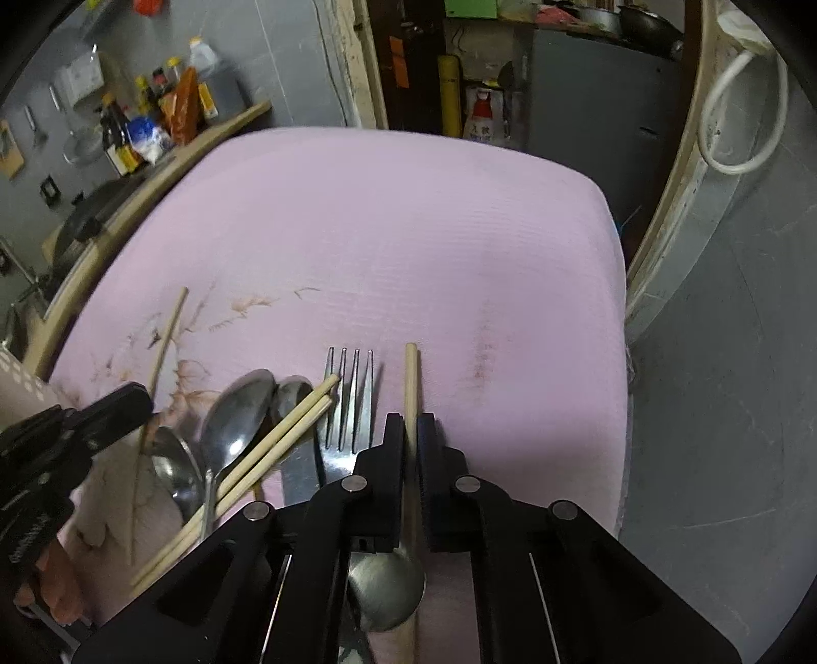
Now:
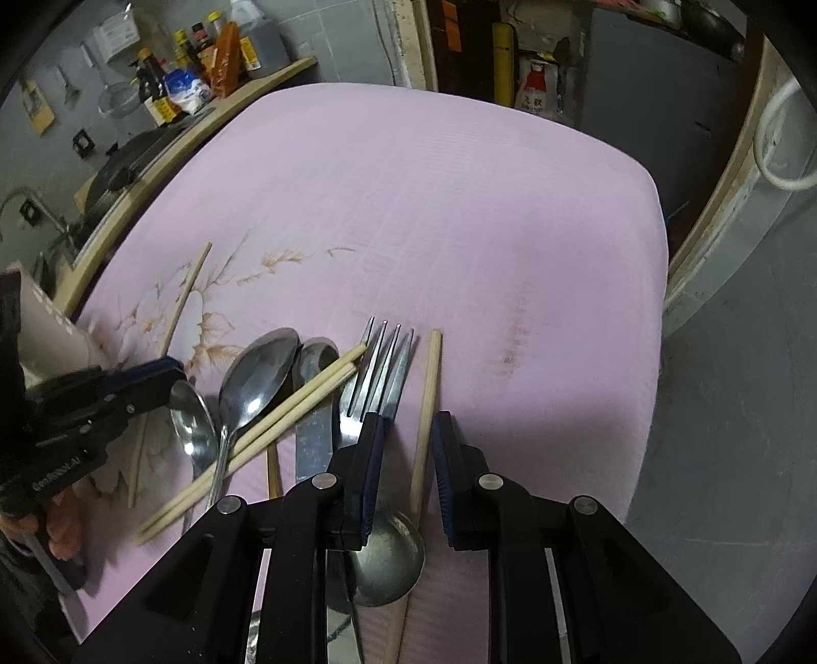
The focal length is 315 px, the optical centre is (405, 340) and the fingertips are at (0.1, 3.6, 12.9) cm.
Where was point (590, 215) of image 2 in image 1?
[542, 234]
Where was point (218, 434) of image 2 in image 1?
[203, 478]
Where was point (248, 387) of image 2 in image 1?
[229, 430]
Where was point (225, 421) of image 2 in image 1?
[209, 464]
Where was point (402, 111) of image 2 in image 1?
[353, 152]
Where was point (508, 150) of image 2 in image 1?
[457, 180]
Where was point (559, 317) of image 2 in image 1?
[524, 333]
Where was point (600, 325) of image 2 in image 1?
[563, 338]
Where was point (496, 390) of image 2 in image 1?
[470, 405]
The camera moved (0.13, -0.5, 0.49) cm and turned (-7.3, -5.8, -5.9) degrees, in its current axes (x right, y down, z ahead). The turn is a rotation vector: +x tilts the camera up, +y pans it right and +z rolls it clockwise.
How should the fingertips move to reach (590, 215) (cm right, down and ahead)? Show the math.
Same point in image 1: (542, 234)
Lens distortion: too large to triangulate
Depth by eye ≈ 14.8 cm
Right of the camera ≈ 10.7 cm
Down from the camera ≈ -7.2 cm
From the fingertips = (right, down, depth) − fingertips = (10.7, -7.2, 14.8) − (0.1, 3.6, 12.9) = (10.6, -10.8, 1.9) cm
Would the fingertips close on that exact spot? no
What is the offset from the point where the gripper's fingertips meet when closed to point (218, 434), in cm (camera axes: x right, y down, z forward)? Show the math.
Same point in image 1: (203, 478)
Lens distortion: too large to triangulate
Depth by eye ≈ 12.2 cm
Right of the camera ≈ -8.6 cm
Down from the camera ≈ 4.3 cm
From the fingertips = (right, down, depth) − fingertips = (-8.6, 4.3, 12.2) − (0.1, 3.6, 12.9) = (-8.7, 0.7, -0.7) cm
Would the fingertips close on that exact spot? no
